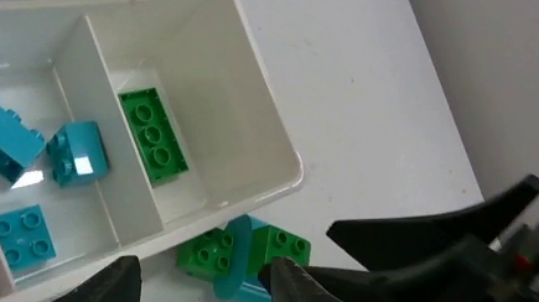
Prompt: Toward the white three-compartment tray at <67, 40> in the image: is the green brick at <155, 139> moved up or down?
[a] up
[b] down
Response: a

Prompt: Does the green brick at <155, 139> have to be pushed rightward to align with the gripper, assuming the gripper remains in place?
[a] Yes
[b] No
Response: a

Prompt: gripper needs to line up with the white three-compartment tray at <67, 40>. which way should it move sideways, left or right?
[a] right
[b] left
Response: b

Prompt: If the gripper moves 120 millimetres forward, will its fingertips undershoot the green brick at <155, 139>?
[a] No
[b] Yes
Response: b

